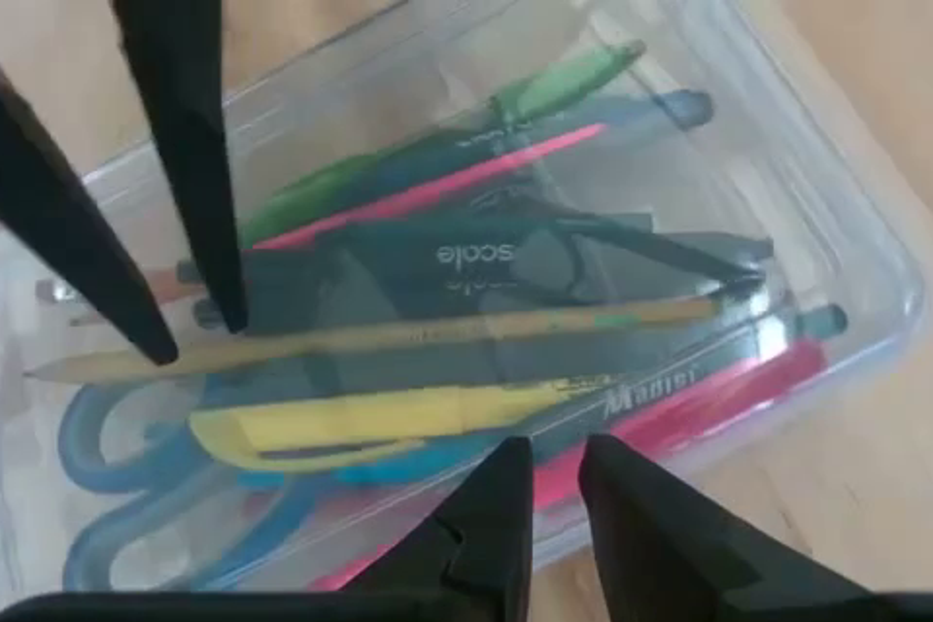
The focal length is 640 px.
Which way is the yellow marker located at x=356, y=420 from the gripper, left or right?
left
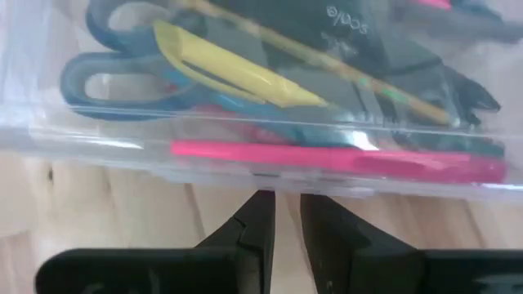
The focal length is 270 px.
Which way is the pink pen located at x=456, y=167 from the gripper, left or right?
right
